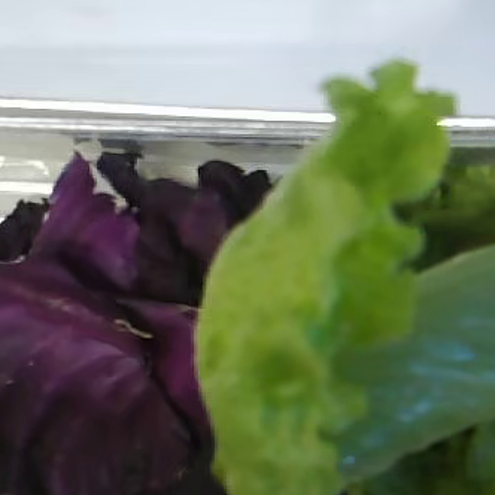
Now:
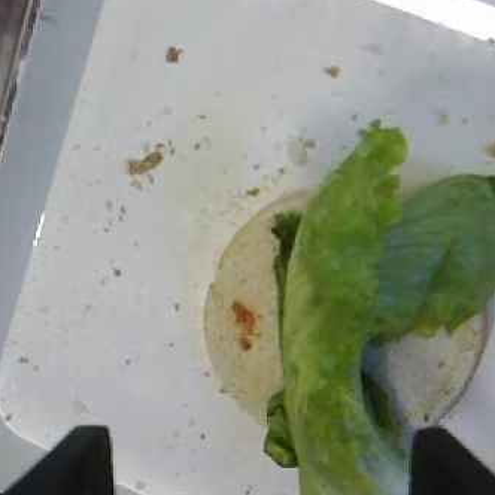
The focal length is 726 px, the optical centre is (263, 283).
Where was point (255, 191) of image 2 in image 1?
out of view
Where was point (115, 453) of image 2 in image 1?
on the gripper
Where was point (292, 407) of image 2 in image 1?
out of view
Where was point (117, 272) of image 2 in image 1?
out of view
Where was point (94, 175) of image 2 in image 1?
out of view
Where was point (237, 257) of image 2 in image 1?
out of view
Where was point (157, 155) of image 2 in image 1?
out of view
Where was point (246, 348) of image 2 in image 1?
out of view
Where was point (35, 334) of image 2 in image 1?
out of view
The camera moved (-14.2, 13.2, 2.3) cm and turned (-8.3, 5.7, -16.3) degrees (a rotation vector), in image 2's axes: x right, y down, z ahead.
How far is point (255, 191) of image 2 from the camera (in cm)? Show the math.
In image 1: out of view, so can't triangulate
Depth by eye ≈ 24.6 cm
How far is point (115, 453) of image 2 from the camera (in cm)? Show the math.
In image 1: it moves with the camera, so can't triangulate
Depth by eye ≈ 10.5 cm
